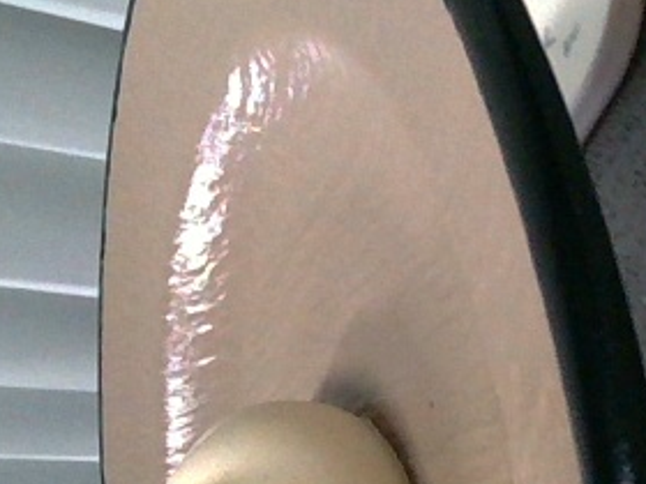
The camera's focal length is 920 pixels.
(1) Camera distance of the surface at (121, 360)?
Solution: 265 millimetres
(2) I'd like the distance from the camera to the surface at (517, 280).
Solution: 71 millimetres
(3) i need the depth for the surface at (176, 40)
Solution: 211 millimetres
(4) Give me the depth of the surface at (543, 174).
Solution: 67 millimetres
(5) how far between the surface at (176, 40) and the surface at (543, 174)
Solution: 156 millimetres
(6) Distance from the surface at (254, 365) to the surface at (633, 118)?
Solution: 133 millimetres
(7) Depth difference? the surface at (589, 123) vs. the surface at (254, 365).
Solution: 63 millimetres
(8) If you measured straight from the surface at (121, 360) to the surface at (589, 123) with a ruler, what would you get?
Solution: 155 millimetres
